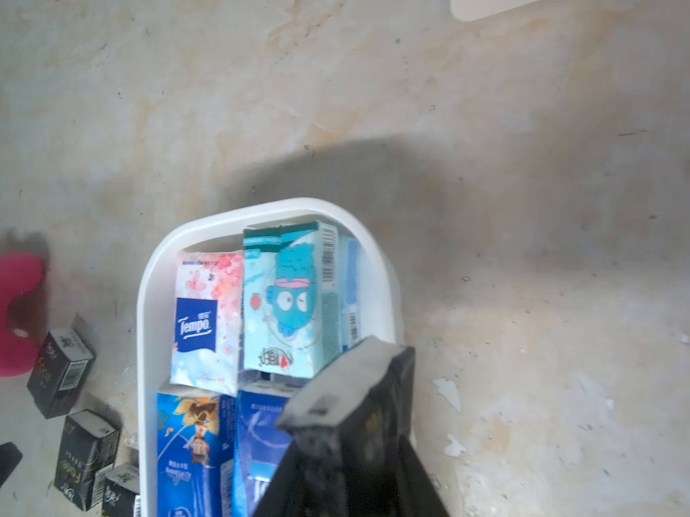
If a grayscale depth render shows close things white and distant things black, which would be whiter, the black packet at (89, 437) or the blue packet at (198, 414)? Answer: the blue packet
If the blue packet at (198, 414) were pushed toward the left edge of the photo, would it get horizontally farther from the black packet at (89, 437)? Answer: no
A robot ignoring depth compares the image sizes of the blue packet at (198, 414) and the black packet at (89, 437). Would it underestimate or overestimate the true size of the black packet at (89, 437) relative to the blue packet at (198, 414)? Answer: underestimate
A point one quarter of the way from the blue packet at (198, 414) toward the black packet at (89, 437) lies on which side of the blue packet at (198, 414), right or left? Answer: left
